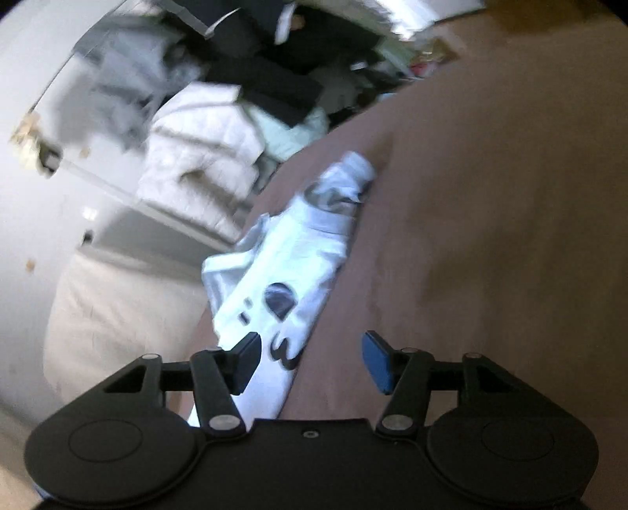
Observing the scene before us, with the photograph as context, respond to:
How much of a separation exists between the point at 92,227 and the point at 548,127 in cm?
153.4

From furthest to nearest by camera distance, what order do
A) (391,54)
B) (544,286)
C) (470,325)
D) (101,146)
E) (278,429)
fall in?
(391,54) → (101,146) → (470,325) → (544,286) → (278,429)

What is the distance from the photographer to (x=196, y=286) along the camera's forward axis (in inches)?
39.81

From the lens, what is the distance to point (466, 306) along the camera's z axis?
13.9cm

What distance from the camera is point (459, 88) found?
0.226m

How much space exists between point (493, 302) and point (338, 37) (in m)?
1.563

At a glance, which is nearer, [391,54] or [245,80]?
[245,80]

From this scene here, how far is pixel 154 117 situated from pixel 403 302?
4.085 ft

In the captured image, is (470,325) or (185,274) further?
(185,274)

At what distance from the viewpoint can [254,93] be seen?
3.070 feet

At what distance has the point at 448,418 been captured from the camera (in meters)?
0.053

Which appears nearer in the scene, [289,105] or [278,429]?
[278,429]

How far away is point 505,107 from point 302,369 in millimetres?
277

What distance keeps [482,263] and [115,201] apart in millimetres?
1445

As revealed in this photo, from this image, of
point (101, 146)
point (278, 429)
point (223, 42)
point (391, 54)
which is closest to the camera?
point (278, 429)

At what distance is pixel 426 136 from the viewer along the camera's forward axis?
241 millimetres

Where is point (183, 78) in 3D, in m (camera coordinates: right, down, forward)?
(-0.544, -0.787, 0.908)

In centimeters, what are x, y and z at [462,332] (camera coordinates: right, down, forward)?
(7.4, 3.1, 13.3)

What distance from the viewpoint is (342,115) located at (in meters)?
1.358

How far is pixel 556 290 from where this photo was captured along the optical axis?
0.096 metres

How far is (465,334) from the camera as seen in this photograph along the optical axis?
0.429 feet

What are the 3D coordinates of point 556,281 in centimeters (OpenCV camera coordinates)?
(10.8, 0.5, 9.8)

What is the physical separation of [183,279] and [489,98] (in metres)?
1.065
